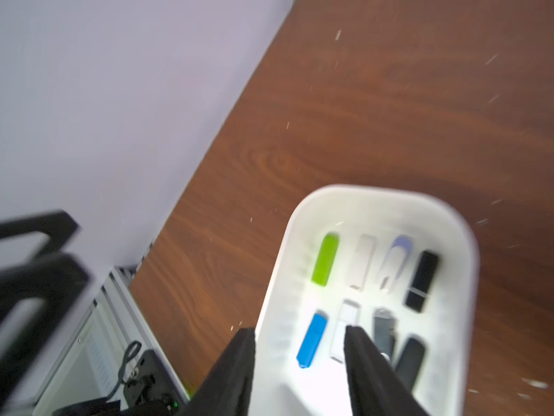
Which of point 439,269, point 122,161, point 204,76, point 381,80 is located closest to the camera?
point 439,269

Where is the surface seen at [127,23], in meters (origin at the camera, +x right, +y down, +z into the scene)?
(-0.235, -0.271, 0.381)

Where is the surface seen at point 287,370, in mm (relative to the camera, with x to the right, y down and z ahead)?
(12, 170, 260)

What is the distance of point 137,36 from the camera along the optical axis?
0.40 metres

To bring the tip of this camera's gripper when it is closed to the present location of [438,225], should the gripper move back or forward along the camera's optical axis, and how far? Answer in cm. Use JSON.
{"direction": "forward", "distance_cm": 10.7}

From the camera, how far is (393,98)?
12.45 inches

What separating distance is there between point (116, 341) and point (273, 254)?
33.7cm

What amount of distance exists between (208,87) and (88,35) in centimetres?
19.6

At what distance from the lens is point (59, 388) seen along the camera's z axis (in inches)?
18.21

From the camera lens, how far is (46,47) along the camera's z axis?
33.8cm

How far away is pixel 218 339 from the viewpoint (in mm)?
323

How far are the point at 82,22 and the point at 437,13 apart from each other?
0.51 meters

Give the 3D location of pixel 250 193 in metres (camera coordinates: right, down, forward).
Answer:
(-0.043, -0.022, 0.389)

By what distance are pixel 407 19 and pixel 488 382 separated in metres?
0.44

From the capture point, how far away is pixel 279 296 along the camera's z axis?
241 mm

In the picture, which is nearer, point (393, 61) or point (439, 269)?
point (439, 269)

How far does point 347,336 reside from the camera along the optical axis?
0.298ft

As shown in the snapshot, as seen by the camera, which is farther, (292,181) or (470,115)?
(292,181)

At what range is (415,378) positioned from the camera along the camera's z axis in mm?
198

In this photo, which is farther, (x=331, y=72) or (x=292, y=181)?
(x=331, y=72)

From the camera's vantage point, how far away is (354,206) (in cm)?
24.6

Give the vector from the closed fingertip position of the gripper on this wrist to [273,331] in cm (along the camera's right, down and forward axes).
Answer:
(-1.3, 6.6, 14.4)

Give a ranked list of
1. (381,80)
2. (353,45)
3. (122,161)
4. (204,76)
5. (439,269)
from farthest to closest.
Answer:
1. (204,76)
2. (122,161)
3. (353,45)
4. (381,80)
5. (439,269)

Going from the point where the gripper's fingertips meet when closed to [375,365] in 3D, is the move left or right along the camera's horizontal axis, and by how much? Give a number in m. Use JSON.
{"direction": "right", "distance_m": 0.020}

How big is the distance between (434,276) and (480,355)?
6.6 cm

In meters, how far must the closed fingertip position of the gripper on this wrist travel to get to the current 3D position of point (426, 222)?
0.18

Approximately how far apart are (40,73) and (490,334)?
23.66 inches
